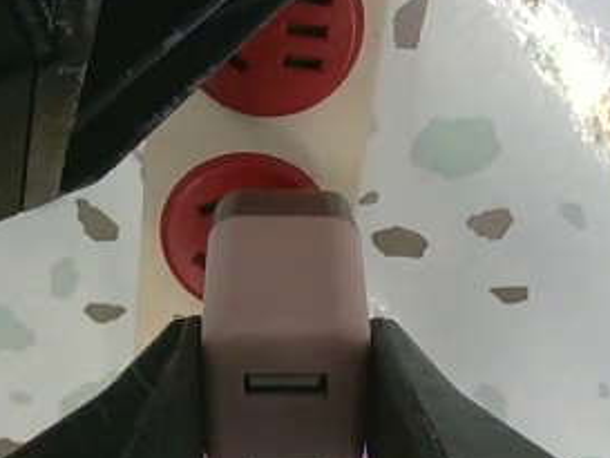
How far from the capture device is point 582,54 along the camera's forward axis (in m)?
0.203

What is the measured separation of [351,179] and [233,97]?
30mm

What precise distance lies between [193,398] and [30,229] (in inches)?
4.45

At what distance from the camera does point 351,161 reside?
18.2 cm

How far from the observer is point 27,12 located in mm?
77

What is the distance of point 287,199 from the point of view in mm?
145

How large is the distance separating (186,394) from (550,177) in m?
0.128

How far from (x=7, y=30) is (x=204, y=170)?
4.13 inches

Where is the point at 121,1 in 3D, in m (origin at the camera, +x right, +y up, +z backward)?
(-0.022, 0.028, -0.106)

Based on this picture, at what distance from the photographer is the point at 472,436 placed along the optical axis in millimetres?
93

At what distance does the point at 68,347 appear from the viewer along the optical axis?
0.230m

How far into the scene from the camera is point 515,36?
20.1cm

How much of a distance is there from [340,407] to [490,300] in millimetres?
105

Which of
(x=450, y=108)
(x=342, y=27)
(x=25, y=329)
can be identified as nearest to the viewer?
(x=342, y=27)

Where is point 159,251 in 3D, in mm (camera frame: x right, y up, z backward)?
(-32, -5, -192)

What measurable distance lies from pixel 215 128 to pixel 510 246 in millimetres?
85

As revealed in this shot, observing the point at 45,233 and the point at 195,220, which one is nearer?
the point at 195,220

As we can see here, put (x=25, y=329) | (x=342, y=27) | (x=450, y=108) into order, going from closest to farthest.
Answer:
(x=342, y=27), (x=450, y=108), (x=25, y=329)

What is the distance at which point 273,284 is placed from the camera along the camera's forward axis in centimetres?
13.2

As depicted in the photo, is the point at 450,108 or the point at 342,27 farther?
the point at 450,108

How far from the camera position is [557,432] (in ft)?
0.795

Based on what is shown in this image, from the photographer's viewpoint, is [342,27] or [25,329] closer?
[342,27]

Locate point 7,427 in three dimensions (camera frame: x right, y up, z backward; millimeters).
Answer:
(-82, -55, -240)
